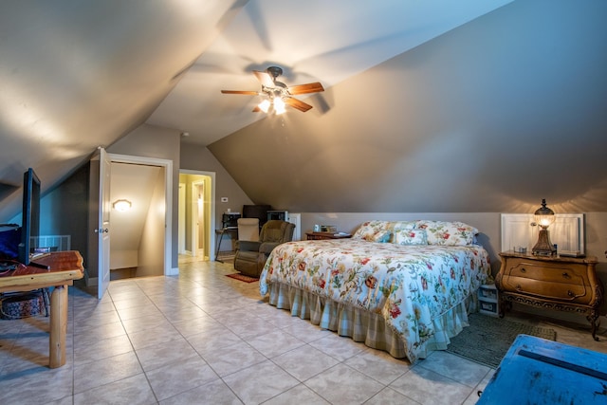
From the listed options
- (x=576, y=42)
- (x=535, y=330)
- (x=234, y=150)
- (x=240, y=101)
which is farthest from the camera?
(x=234, y=150)

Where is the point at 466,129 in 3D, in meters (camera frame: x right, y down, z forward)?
(1.69, -0.76, 3.05)

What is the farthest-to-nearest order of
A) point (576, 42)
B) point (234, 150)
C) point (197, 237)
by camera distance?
point (197, 237) > point (234, 150) > point (576, 42)

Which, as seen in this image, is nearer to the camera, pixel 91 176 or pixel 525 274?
pixel 525 274

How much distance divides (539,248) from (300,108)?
2941 millimetres

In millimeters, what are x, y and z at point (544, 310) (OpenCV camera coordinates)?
(2702, 1210, 3283)

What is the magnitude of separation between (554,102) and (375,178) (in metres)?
2.24

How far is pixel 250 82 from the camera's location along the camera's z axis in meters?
3.42

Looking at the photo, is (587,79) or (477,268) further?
(477,268)

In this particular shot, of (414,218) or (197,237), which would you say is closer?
(414,218)

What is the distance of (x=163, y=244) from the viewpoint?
203 inches

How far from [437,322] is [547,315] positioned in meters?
1.78

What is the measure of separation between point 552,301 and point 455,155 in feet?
5.62

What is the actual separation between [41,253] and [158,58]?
232cm

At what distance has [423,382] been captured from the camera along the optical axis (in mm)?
1961

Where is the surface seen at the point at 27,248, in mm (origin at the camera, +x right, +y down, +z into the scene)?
(-2060, 347, 2193)

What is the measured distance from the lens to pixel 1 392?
1852mm

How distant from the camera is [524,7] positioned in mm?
2061

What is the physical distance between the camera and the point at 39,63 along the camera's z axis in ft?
4.16

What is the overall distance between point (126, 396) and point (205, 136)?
15.6 feet

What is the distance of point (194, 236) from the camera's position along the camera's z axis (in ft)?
24.3

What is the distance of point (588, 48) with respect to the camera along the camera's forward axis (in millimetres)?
2094

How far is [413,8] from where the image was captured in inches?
83.4
